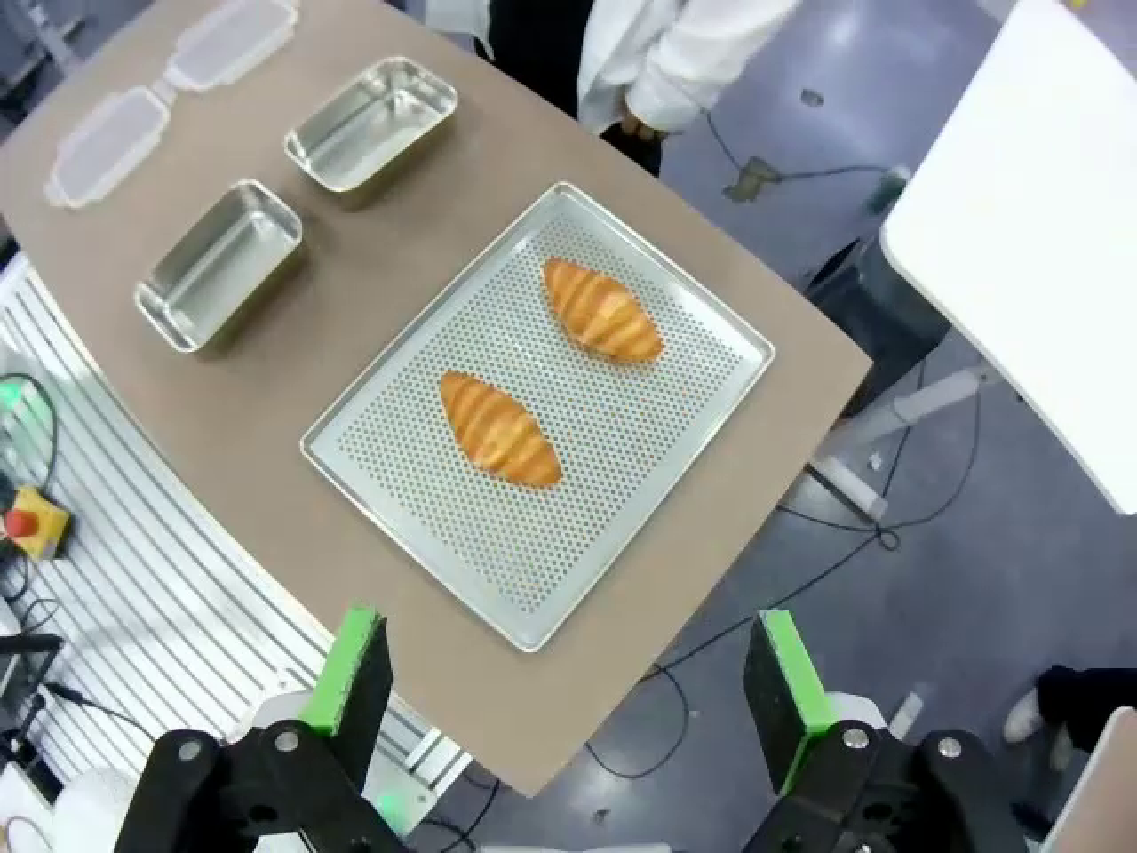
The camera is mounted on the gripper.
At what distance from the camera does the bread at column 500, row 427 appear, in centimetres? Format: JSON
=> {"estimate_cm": 58.4}
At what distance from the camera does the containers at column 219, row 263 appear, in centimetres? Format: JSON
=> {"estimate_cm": 63.9}
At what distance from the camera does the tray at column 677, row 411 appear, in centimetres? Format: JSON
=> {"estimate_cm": 65.1}
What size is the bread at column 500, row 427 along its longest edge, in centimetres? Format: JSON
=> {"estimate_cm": 14.5}
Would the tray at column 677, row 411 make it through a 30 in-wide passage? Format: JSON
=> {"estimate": true}
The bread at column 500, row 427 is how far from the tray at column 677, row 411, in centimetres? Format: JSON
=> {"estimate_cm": 18.7}
